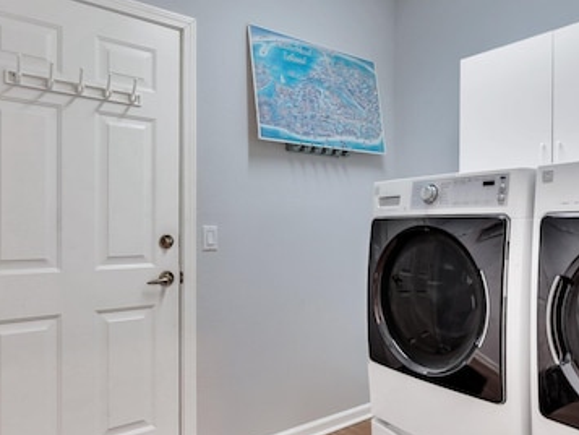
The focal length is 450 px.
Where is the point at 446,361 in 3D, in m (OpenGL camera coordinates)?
(0.52, -0.47, -1.39)

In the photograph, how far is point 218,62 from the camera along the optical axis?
220 centimetres

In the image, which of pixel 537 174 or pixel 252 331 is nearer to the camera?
pixel 537 174

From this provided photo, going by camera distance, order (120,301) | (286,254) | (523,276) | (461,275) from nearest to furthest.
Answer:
(523,276) < (461,275) < (120,301) < (286,254)

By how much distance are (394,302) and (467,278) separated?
0.34 meters

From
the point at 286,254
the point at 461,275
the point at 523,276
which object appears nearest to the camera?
the point at 523,276

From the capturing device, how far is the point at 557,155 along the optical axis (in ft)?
5.25

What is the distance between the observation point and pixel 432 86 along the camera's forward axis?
259 centimetres

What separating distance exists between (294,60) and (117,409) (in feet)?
5.94

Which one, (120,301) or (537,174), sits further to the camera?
(120,301)

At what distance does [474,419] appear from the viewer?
49.8 inches

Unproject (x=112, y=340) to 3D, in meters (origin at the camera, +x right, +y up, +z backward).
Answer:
(-0.70, -0.50, -1.94)

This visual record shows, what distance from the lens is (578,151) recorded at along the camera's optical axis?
153cm

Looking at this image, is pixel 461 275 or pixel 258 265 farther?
pixel 258 265

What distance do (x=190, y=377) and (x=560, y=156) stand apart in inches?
71.5

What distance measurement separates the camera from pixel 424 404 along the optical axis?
4.71ft

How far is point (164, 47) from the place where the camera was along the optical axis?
2068 millimetres

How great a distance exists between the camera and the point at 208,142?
2.17 metres

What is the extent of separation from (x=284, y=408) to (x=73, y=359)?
41.3 inches

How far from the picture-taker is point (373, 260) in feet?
5.41

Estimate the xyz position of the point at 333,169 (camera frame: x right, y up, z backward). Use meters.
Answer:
(0.26, 0.27, -2.55)

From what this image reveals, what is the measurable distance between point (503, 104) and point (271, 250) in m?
1.30

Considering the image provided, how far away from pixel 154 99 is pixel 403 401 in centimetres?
159
